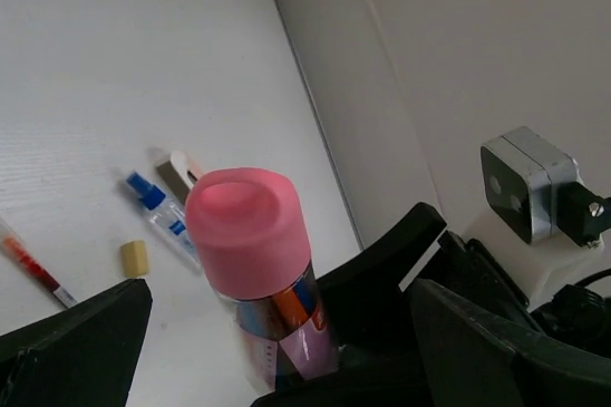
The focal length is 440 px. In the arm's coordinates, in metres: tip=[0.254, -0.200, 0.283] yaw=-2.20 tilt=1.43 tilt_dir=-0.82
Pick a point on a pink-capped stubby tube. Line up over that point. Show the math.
Pink-capped stubby tube: pixel (244, 215)
Where the gripper would land: (267, 289)
Offset right in the picture: about -0.014 m
Offset up in the picture: about 0.023 m
Picture right, in the arm's axes = (cos(yaw), sin(yaw)) = (cos(-2.20), sin(-2.20)) = (-0.589, -0.808)
Picture up, in the arm's axes = (-sin(yaw), cos(yaw)) = (0.808, -0.589)
Move = offset right * picture right + offset up * picture up = -0.014 * (-0.589, -0.808) + 0.023 * (0.808, -0.589) = (0.027, -0.002) m
Target = tip + move = (0.254, -0.200) + (0.027, -0.002) = (0.281, -0.202) m
Distance to move = sqrt(0.027^2 + (-0.002)^2) = 0.027 m
Already lined up (within 0.02 m)? 0.027 >= 0.02, so no
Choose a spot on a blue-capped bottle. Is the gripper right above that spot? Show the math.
Blue-capped bottle: pixel (165, 213)
Where the gripper would land: (267, 289)
Offset right in the picture: about 0.118 m (measured in the arm's xy plane; from this camera angle, the point appears left of the landing spot)
Offset up in the picture: about 0.165 m
Picture right, in the arm's axes = (cos(yaw), sin(yaw)) = (cos(-2.20), sin(-2.20)) = (-0.589, -0.808)
Picture up, in the arm's axes = (-sin(yaw), cos(yaw)) = (0.808, -0.589)
Move = offset right * picture right + offset up * picture up = 0.118 * (-0.589, -0.808) + 0.165 * (0.808, -0.589) = (0.064, -0.193) m
Target = tip + move = (0.254, -0.200) + (0.064, -0.193) = (0.318, -0.393) m
Distance to move = sqrt(0.064^2 + (-0.193)^2) = 0.203 m
Lined up (within 0.02 m)? 0.203 >= 0.02, so no
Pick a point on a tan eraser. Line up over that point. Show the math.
Tan eraser: pixel (135, 263)
Where the gripper would land: (267, 289)
Offset right in the picture: about 0.098 m (measured in the arm's xy plane; from this camera angle, the point appears left of the landing spot)
Offset up in the picture: about 0.106 m
Picture right, in the arm's axes = (cos(yaw), sin(yaw)) = (cos(-2.20), sin(-2.20)) = (-0.589, -0.808)
Picture up, in the arm's axes = (-sin(yaw), cos(yaw)) = (0.808, -0.589)
Move = offset right * picture right + offset up * picture up = 0.098 * (-0.589, -0.808) + 0.106 * (0.808, -0.589) = (0.028, -0.142) m
Target = tip + move = (0.254, -0.200) + (0.028, -0.142) = (0.282, -0.342) m
Distance to move = sqrt(0.028^2 + (-0.142)^2) = 0.145 m
Already lined up (within 0.02 m)? 0.145 >= 0.02, so no
